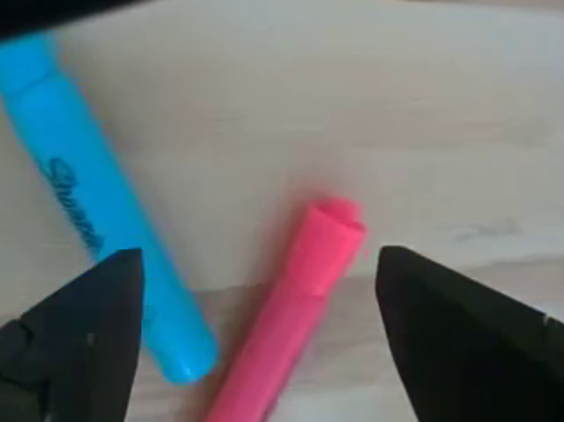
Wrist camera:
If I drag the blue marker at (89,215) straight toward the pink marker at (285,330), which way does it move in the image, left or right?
right

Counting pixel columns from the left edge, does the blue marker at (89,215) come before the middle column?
yes

